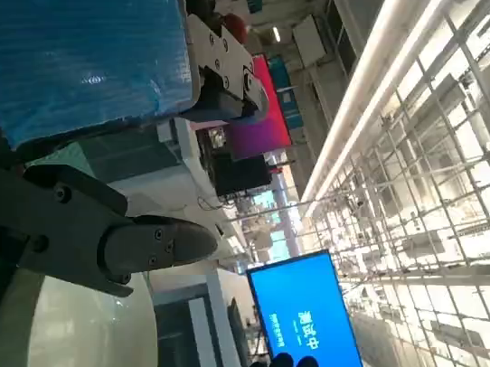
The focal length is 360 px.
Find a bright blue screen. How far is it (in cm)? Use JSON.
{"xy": [308, 320], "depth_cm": 142.6}
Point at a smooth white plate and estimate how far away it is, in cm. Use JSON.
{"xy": [69, 350], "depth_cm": 34.9}
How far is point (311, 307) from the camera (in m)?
1.435
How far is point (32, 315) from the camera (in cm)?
22.8
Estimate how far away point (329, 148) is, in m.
5.479
